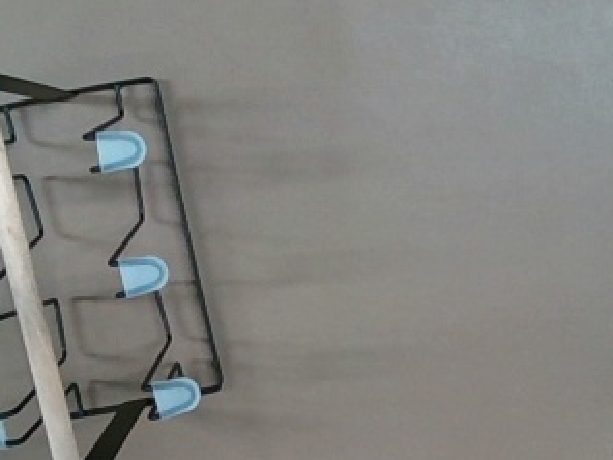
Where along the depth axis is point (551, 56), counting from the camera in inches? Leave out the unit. 22.4
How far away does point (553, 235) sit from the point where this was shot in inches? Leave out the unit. 23.0
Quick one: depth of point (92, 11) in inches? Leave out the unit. 22.0
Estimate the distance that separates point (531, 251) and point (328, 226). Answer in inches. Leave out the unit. 5.9
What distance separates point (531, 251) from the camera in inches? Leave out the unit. 23.0
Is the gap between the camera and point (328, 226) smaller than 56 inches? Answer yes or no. yes
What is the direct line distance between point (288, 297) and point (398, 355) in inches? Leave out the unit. 3.6
